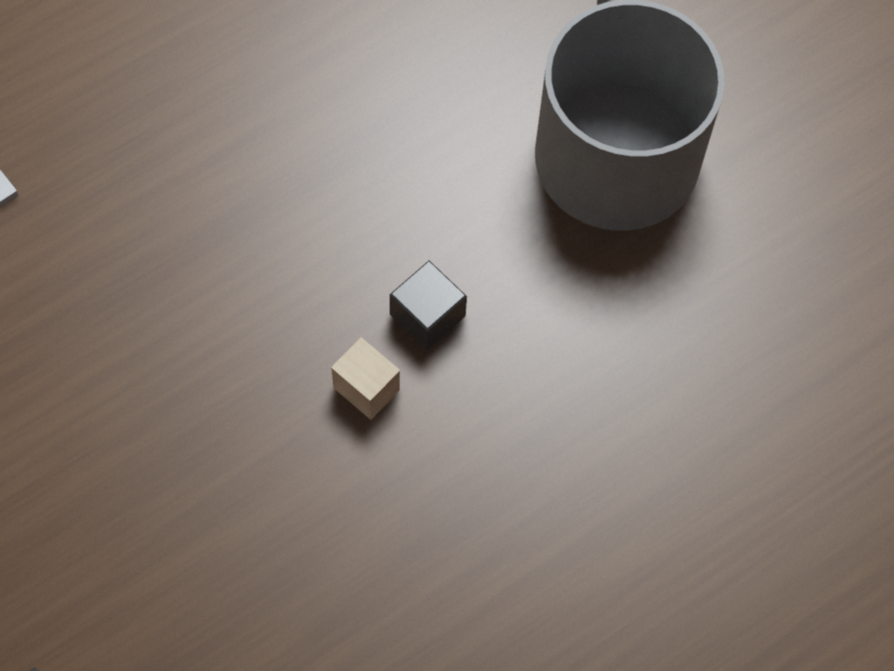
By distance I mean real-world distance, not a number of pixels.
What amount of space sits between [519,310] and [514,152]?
0.092m

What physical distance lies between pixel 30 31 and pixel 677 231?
1.201 feet

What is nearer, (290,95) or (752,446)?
(752,446)

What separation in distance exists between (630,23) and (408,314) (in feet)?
0.615

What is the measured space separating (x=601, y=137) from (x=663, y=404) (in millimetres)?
153

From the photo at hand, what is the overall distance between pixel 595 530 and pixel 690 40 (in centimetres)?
25.1

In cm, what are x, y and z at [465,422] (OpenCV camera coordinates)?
(0.9, 4.4, 97.7)

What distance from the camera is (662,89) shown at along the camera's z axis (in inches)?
40.94

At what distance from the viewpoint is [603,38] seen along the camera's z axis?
3.294ft

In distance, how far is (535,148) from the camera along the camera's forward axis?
40.56 inches

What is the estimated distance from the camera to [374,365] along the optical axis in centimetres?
95.8

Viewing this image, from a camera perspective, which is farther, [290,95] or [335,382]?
[290,95]

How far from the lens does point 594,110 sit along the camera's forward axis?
3.421 ft

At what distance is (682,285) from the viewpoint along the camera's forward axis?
3.309 ft

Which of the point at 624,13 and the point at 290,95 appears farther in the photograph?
the point at 290,95

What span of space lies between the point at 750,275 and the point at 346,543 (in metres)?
0.253

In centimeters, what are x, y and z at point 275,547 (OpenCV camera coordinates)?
(-8.4, 10.3, 95.0)

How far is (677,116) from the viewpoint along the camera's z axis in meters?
1.042

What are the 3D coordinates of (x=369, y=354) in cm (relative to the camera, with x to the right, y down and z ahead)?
(-3.8, 0.9, 96.1)

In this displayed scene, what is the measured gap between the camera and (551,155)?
0.992 meters

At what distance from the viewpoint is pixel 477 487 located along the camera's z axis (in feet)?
3.163
